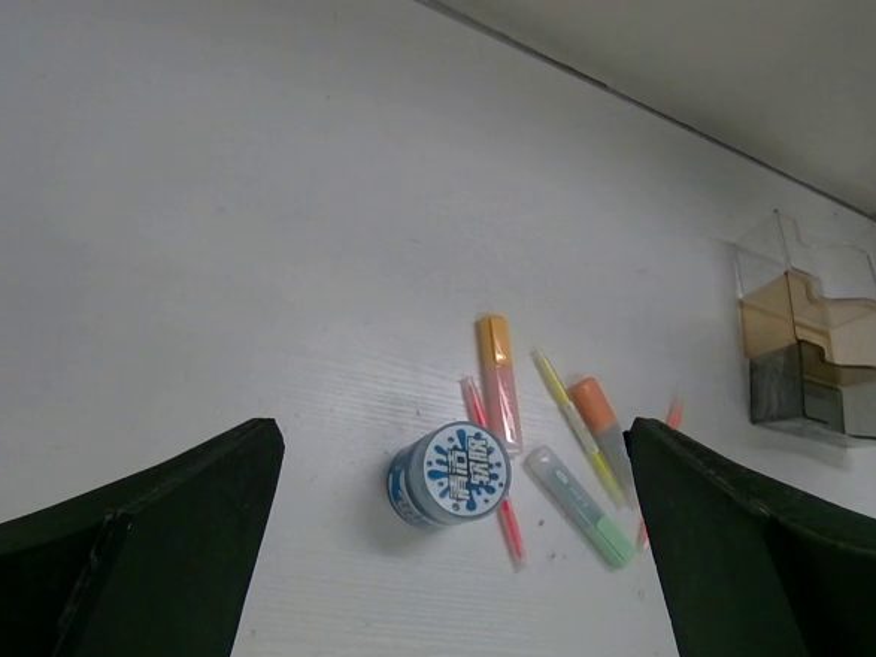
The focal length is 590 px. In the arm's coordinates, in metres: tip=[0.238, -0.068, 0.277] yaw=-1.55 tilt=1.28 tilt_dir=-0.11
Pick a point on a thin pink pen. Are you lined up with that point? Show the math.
Thin pink pen: pixel (470, 396)
Where the gripper would land, going straight down: (299, 528)
Offset right in the image ≈ 0.120 m
Offset up in the image ≈ 0.105 m
Image right, in the arm's axes = (cos(yaw), sin(yaw)) = (cos(-1.55), sin(-1.55)) = (0.021, -1.000)
Image up, in the arm's axes = (-sin(yaw), cos(yaw)) = (1.000, 0.021)
Move = offset right × image right + offset up × image up = 0.120 × (0.021, -1.000) + 0.105 × (1.000, 0.021) = (0.108, -0.118) m
New position = tip + move = (0.238, -0.068) + (0.108, -0.118) = (0.346, -0.186) m
Distance to move = √(0.108² + (-0.118)²) = 0.160 m
Lined up (within 0.02 m)? 0.160 ≥ 0.02, so no
